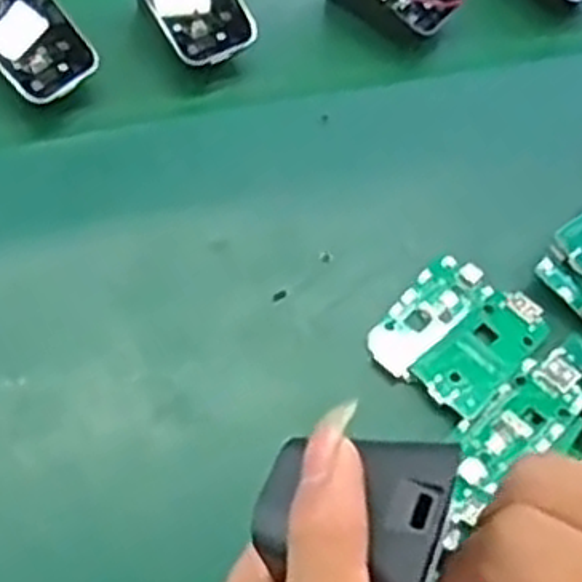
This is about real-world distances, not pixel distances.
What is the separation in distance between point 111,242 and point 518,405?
0.601 ft

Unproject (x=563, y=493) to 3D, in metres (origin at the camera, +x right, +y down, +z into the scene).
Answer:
(0.059, 0.044, 0.234)

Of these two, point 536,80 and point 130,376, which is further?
point 536,80

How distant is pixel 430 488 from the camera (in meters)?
0.226

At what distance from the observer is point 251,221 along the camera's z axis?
456 mm

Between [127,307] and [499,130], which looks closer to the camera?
[127,307]

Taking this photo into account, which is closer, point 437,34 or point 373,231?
point 373,231

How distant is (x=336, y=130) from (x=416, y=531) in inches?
11.57

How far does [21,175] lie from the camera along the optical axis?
1.513ft

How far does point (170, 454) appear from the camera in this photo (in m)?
0.400

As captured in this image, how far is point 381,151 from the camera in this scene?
48.0 cm

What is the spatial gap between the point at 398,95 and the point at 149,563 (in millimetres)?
253

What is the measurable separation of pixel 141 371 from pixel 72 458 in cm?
4.4

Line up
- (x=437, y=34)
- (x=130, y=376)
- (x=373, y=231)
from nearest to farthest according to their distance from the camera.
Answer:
(x=130, y=376) < (x=373, y=231) < (x=437, y=34)

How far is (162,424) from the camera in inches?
15.99

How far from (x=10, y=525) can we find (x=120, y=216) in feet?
0.454

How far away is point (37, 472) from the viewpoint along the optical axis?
39.4 centimetres

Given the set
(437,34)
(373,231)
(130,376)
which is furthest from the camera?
(437,34)

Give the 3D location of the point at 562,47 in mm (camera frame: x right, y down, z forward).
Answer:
(145, -131, 544)

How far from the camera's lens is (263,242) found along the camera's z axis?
1.482 feet

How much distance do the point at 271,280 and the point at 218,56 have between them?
0.413 feet

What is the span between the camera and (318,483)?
0.213 meters

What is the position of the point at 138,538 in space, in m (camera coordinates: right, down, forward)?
(-0.057, 0.091, 0.386)
